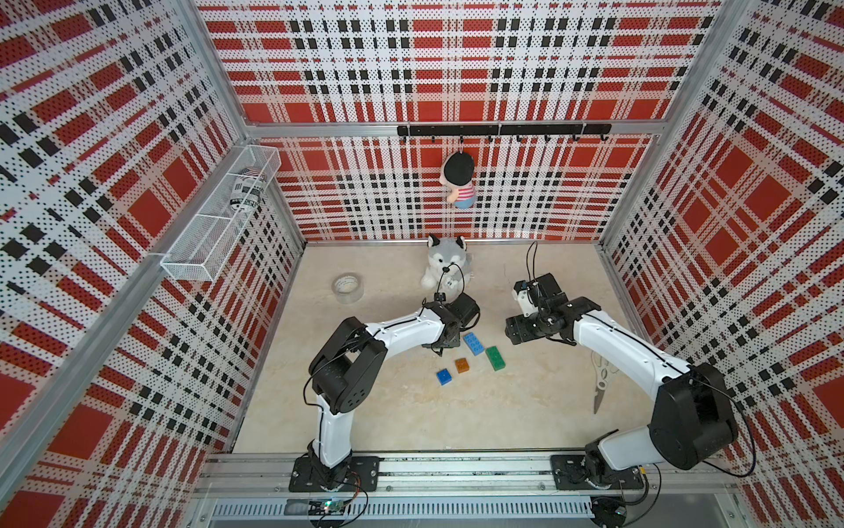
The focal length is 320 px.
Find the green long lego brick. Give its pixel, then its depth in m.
(493, 353), 0.939 m
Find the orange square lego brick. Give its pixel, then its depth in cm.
(461, 365), 91.0 cm
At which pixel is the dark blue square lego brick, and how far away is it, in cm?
(444, 376), 88.5 cm
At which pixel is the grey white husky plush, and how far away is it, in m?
(448, 270), 0.948 m
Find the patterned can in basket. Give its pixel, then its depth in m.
(249, 185), 0.791 m
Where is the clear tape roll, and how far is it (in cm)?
(349, 288), 109.3 cm
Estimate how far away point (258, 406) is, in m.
0.862
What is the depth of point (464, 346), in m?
0.963
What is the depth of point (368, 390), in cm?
52.6
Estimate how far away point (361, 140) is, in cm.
96.3
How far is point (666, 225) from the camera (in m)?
0.951
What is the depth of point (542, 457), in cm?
78.4
